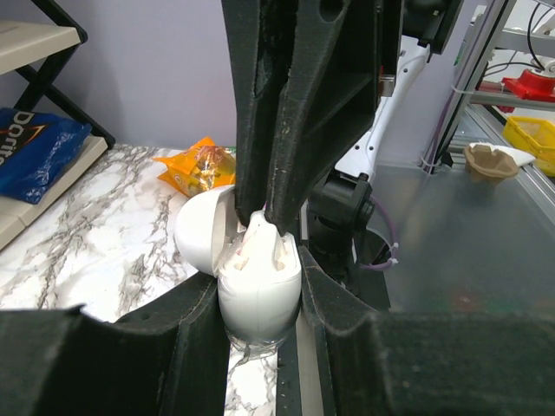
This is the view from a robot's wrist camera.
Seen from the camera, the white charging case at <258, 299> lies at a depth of 9.2 cm.
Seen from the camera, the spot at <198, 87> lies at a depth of 68.4 cm.
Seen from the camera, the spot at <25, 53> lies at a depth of 46.4 cm.
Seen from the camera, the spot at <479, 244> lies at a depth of 60.0 cm.
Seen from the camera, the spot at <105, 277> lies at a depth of 47.1 cm.
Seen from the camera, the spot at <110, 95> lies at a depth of 69.7 cm.
